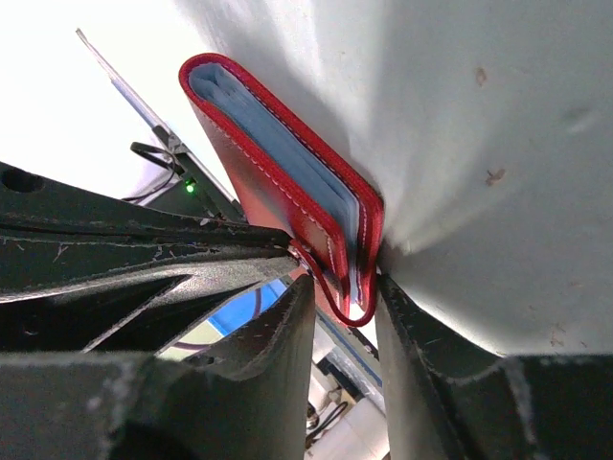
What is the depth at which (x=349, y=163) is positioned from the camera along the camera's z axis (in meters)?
0.104

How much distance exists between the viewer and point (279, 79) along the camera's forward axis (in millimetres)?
106

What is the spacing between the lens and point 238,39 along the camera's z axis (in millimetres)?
111

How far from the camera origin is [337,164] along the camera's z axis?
0.342ft

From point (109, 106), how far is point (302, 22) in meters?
0.654

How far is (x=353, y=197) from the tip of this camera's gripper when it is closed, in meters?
0.052

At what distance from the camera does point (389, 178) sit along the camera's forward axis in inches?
3.58

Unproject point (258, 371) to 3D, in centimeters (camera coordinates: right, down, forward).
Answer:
(-0.7, 2.1, 6.2)

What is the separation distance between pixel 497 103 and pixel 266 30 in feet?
0.200

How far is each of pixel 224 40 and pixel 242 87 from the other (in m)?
0.014

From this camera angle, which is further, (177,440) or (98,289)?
(98,289)

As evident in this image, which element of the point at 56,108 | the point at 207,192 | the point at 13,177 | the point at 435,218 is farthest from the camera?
the point at 56,108

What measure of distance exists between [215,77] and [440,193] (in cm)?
8.2

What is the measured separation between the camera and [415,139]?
0.073m

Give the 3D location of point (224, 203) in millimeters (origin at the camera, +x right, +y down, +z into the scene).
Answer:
(-77, -25, 403)

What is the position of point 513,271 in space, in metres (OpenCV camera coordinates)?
(0.039, 0.008, 0.073)

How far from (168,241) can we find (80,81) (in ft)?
1.903

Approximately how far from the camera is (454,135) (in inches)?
2.48

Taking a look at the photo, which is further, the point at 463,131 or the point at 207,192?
the point at 207,192

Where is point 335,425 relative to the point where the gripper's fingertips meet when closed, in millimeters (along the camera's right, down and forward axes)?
(28, 257, 427)

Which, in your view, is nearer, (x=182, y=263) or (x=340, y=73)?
(x=340, y=73)

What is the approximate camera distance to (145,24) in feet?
0.645

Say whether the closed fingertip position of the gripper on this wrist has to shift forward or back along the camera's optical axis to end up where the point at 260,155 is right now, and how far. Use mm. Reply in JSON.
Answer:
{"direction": "back", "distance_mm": 35}

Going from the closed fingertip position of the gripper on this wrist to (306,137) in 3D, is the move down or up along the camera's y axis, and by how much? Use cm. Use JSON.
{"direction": "up", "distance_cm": 4.2}

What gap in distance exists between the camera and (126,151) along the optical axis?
709mm

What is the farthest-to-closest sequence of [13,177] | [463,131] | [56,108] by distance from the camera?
1. [56,108]
2. [13,177]
3. [463,131]

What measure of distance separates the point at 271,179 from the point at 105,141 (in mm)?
651
